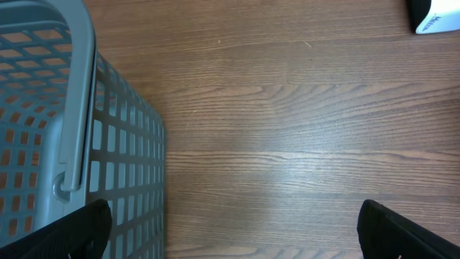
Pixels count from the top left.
[request] Relative to where the hand is now, is the grey basket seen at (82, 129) left or right?
[reply] Left.
[request] What up/down adjustment of the end effector, in its own frame, centers it on the grey basket in meters?
[reply] Up by 0.004m.
[request] After going 0.047m forward, am I still short of the grey basket?
[reply] Yes.
